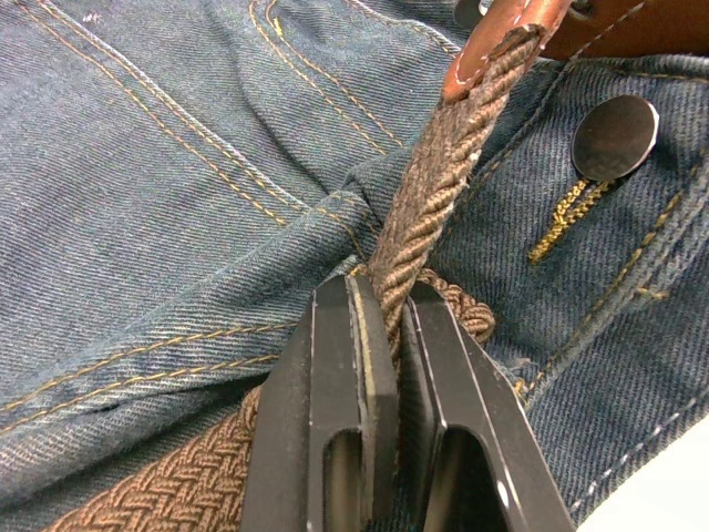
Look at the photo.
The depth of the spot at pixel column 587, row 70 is 102 millimeters.
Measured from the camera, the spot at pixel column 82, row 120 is 136 millimeters away.
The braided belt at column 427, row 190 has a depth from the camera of 73 millimeters.
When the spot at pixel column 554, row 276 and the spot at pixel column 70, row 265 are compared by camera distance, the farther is the spot at pixel column 70, row 265.
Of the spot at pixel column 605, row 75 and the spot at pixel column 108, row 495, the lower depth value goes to the spot at pixel column 108, row 495.
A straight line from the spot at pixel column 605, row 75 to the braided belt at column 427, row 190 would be 62 millimeters long.
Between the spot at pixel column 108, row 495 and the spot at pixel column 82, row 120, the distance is 115 millimeters.
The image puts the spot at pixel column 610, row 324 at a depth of 87 millimeters.
